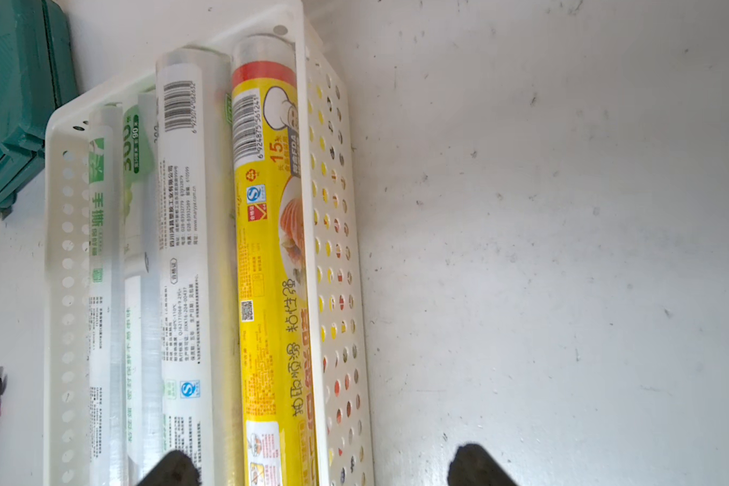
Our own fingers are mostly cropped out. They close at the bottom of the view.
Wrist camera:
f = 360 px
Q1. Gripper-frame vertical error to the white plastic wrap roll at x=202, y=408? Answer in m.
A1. The gripper's vertical error to the white plastic wrap roll at x=202, y=408, expressed in its own frame, is 0.069 m down.

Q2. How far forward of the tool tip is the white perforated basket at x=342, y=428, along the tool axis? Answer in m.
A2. About 0.078 m, forward only.

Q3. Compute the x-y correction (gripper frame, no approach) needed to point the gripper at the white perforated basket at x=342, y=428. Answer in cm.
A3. It's 1.6 cm to the right and 7.3 cm down.

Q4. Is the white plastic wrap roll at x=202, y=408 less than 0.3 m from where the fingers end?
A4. Yep.

